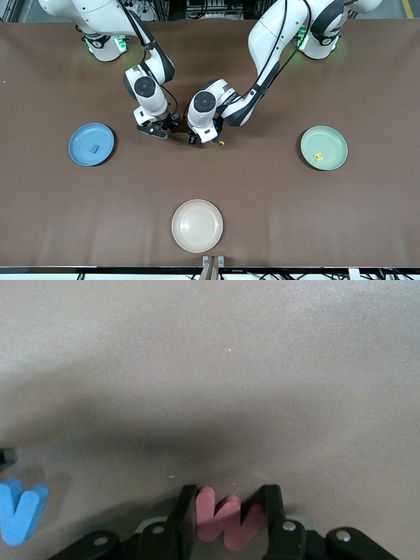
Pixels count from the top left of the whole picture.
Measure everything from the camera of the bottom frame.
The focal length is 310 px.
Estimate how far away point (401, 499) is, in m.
0.15
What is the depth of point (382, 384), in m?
0.15
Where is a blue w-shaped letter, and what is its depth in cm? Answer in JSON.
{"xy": [16, 509], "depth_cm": 15.2}
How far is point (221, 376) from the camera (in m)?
0.15
